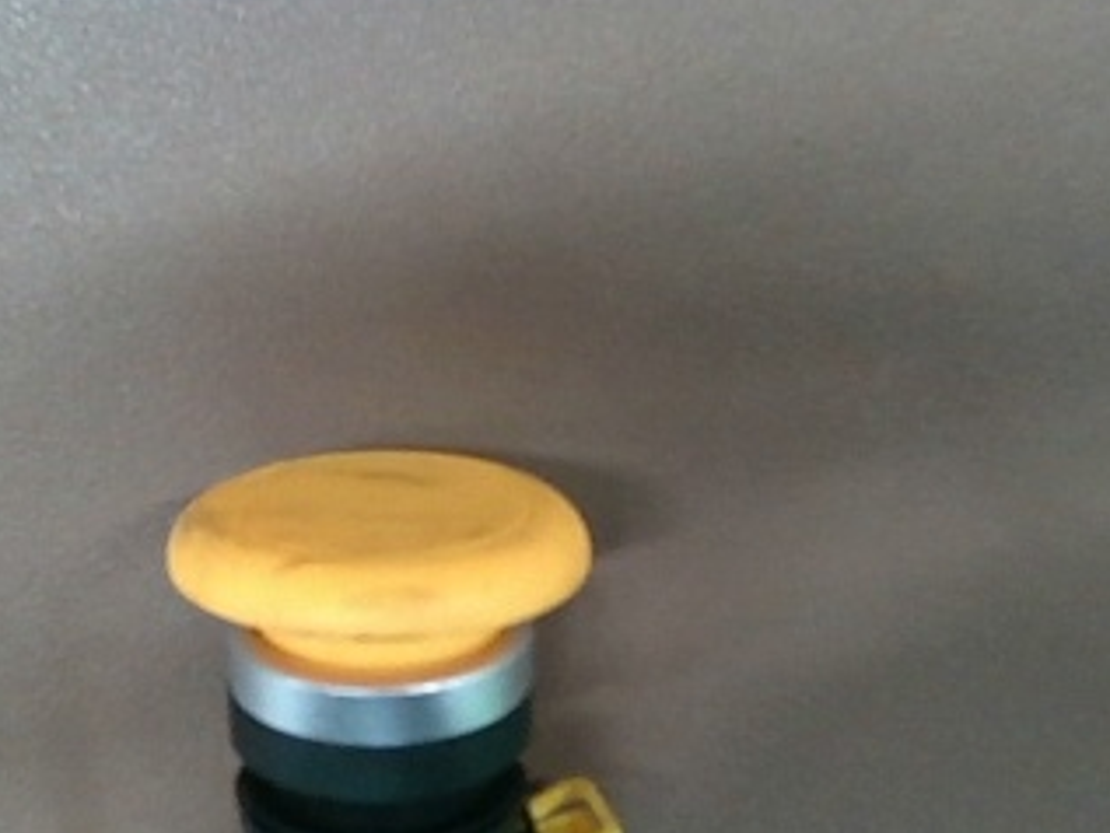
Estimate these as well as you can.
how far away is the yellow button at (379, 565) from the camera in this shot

I'd estimate 11.4 centimetres.

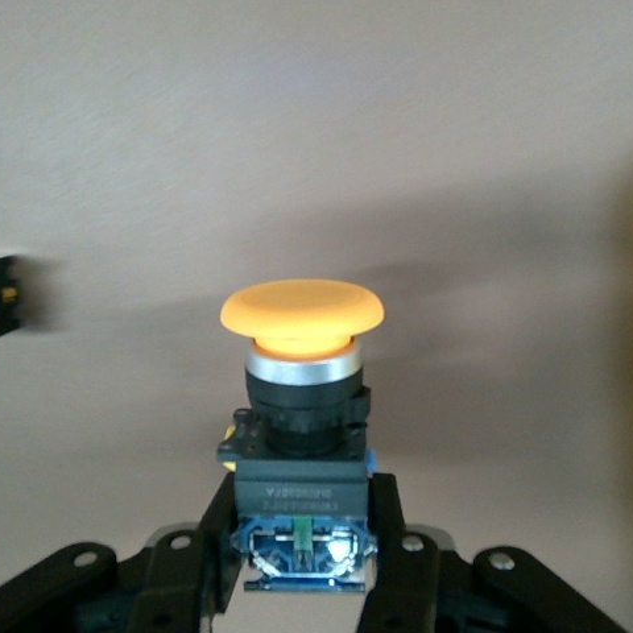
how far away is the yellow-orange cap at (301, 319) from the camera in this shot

I'd estimate 11.6 centimetres.

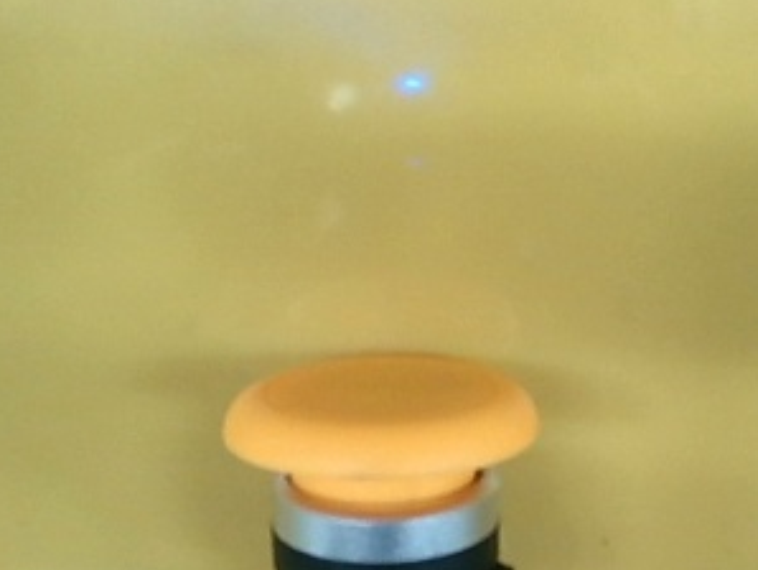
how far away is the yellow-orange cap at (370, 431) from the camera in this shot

I'd estimate 11.7 centimetres.

